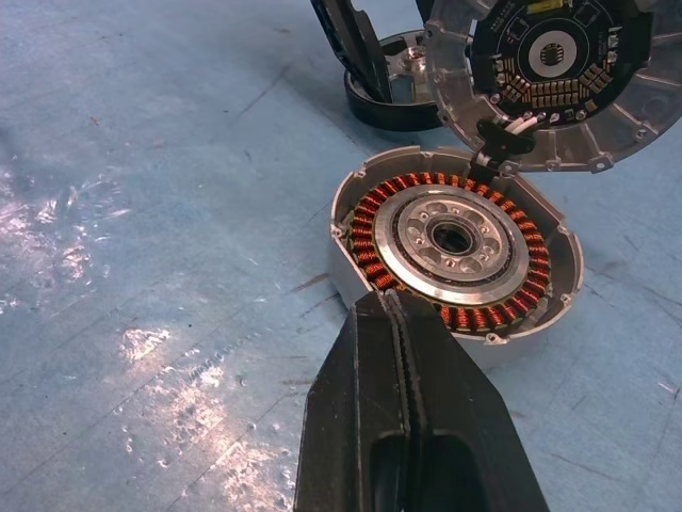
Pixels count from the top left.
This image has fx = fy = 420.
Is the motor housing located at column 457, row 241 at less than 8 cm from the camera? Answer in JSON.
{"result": false}
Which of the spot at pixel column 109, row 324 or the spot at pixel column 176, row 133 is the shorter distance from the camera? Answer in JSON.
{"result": "spot at pixel column 109, row 324"}
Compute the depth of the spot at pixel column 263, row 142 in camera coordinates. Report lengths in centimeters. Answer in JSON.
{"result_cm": 21.0}
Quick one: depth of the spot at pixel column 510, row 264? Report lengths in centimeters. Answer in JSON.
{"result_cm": 14.5}
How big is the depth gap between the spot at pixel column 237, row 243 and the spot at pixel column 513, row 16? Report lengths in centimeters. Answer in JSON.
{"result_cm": 3.4}
